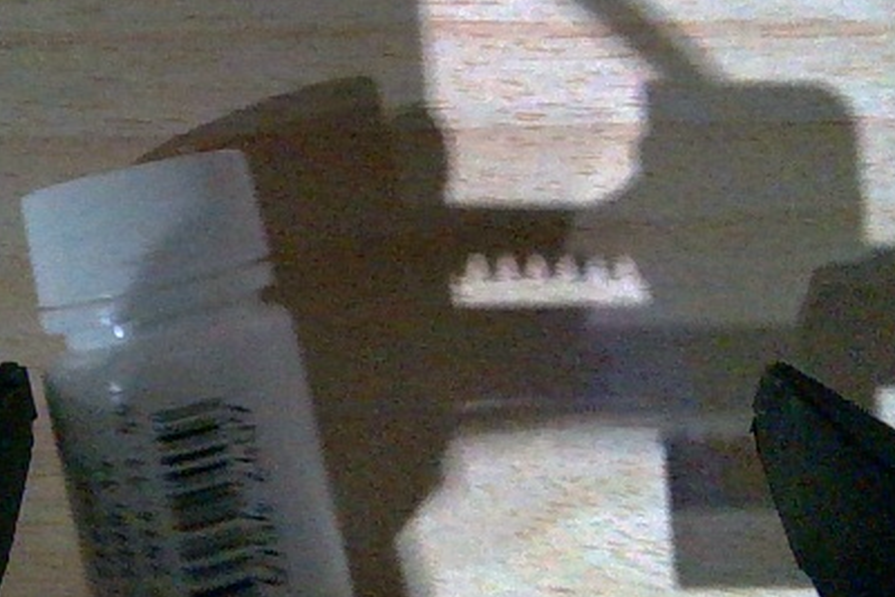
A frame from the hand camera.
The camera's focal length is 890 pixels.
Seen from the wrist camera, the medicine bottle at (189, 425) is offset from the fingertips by 0.8 inches to the left.
